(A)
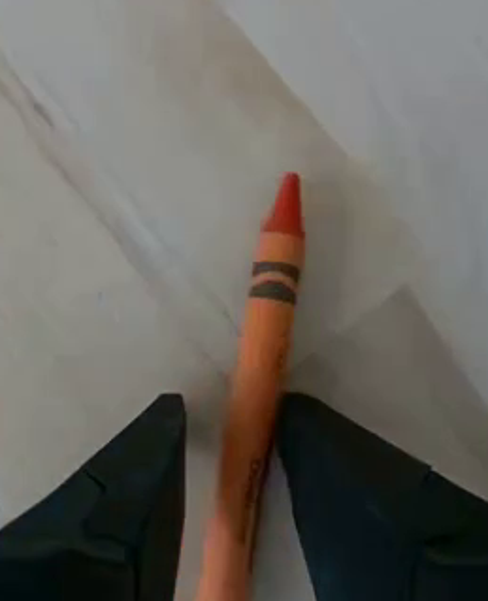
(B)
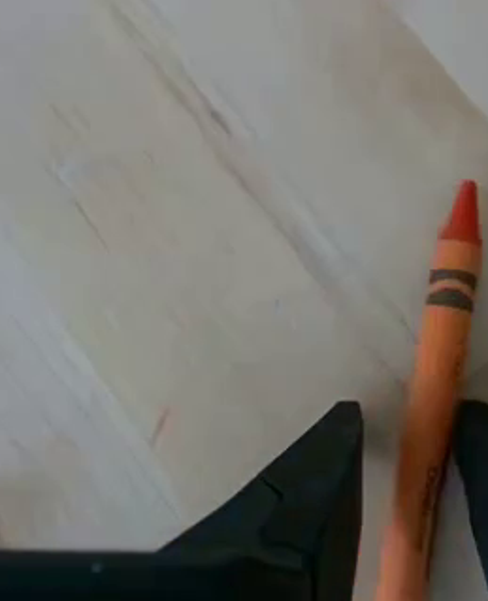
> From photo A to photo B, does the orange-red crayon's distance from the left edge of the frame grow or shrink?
grow
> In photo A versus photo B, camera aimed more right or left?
right
